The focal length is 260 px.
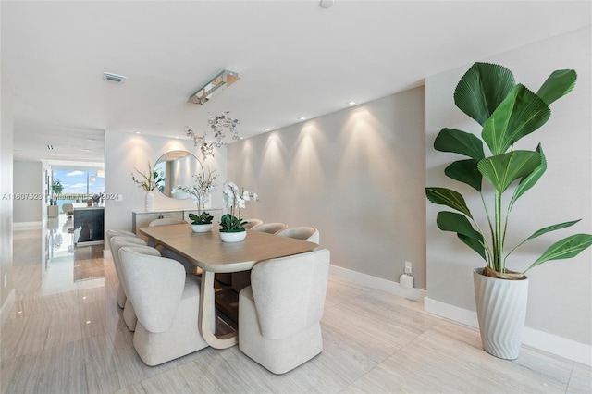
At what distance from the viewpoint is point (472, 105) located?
6.88 ft

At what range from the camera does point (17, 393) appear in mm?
1618

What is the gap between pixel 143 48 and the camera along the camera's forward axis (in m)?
2.17

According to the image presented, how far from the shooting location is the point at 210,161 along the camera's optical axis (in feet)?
20.5

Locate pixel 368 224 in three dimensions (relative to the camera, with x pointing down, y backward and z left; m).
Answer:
(0.36, -3.53, -0.97)

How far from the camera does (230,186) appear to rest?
2.70 metres

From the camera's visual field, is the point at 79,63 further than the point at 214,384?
Yes

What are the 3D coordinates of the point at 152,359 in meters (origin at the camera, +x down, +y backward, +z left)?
(1.14, -1.86, 1.01)

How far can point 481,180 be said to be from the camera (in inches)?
88.4

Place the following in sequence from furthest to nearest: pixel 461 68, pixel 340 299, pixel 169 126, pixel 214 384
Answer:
pixel 169 126, pixel 340 299, pixel 461 68, pixel 214 384

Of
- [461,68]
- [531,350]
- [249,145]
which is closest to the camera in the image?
[531,350]

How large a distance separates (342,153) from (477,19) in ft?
7.16

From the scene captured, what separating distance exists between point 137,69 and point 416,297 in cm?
379

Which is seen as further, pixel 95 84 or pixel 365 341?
pixel 95 84

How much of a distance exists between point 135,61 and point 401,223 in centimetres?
322

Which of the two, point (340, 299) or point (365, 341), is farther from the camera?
point (340, 299)

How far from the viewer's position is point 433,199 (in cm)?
233

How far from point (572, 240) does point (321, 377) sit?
6.34 ft

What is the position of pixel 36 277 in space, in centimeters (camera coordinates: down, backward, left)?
(117, -382, 374)

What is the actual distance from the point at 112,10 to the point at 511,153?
9.13 ft

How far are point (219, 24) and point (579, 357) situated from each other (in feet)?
11.7

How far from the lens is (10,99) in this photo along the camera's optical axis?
9.52ft

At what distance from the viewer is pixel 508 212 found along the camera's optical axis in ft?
6.76
